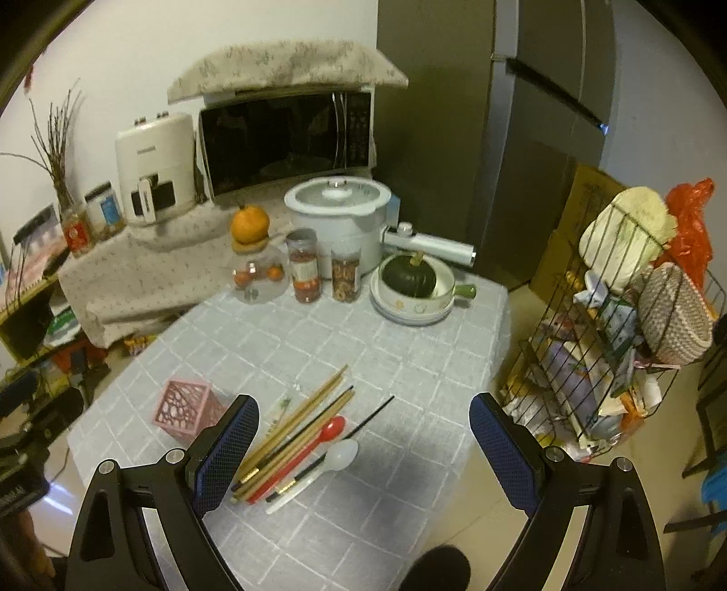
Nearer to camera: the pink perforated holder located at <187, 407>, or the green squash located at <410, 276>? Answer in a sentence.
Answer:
The pink perforated holder sits closer.
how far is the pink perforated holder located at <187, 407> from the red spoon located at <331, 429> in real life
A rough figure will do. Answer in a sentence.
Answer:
It's about 22 centimeters.
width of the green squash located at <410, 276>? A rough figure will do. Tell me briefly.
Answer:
Just about 10 centimeters.
